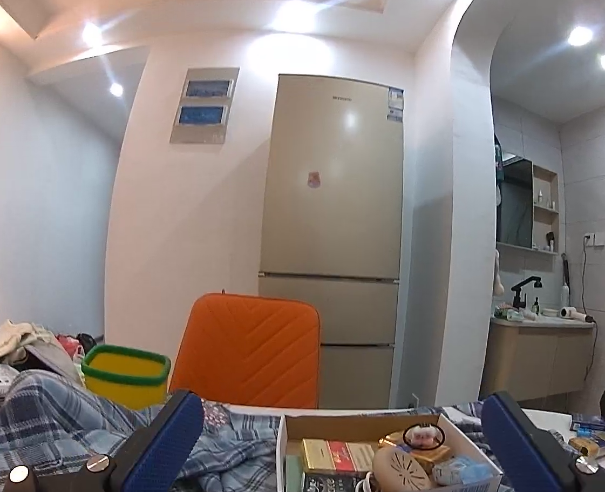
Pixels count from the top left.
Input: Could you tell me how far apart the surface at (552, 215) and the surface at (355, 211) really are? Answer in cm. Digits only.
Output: 161.6
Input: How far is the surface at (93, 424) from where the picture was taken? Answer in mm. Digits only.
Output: 188
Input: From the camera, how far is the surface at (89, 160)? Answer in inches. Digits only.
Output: 111.9
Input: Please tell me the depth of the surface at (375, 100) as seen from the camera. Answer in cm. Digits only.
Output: 126.2
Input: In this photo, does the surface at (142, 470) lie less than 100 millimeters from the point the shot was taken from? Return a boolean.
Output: True
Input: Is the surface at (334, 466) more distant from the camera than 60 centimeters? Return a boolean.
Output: False
